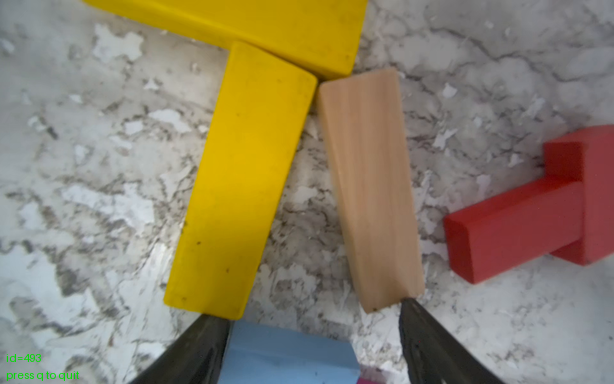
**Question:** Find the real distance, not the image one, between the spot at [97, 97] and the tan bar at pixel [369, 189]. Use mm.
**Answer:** approx. 105mm

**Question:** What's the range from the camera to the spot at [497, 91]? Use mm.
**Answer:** approx. 101mm

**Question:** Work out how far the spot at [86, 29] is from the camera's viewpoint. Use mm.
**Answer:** approx. 74mm

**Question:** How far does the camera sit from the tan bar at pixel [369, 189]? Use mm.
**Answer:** approx. 83mm

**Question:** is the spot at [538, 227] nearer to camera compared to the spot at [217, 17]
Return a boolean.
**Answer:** false

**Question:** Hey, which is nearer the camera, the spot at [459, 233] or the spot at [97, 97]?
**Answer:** the spot at [97, 97]

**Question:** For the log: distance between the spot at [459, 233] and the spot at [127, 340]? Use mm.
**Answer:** approx. 155mm

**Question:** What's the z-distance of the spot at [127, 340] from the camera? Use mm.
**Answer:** approx. 94mm

